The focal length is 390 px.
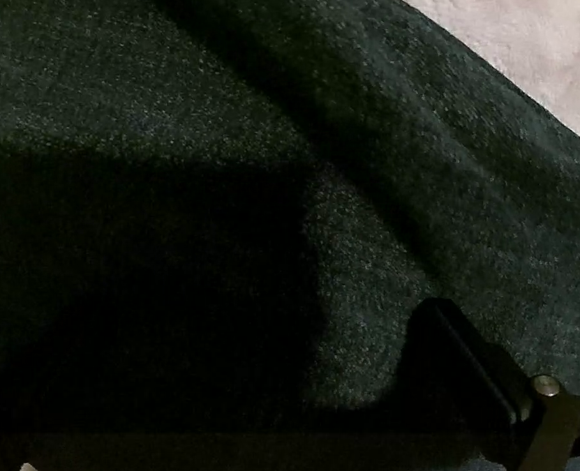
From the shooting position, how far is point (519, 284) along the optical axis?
14.4 centimetres

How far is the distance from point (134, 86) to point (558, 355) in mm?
214

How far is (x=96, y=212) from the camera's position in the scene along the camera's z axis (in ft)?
0.398

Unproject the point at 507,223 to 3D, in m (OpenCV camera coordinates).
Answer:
(0.089, -0.003, 0.142)

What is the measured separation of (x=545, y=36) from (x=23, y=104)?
0.245 metres

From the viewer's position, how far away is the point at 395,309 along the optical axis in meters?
0.139

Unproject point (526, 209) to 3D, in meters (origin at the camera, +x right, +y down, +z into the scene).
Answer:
(0.102, -0.008, 0.144)

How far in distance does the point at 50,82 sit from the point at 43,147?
0.079ft

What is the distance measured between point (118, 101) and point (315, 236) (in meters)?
0.083

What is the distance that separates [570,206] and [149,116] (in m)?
0.185

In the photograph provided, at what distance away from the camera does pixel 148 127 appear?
121 mm

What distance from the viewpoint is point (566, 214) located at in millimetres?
149

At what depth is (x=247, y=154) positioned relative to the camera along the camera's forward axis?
5.01 inches

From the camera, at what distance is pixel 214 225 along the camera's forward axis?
0.128 m

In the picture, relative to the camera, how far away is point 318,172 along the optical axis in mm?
132

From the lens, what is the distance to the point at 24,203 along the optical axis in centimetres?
11.7

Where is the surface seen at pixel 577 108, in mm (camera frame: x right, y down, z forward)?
(157, -62, 160)

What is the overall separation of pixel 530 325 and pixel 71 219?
0.189 m
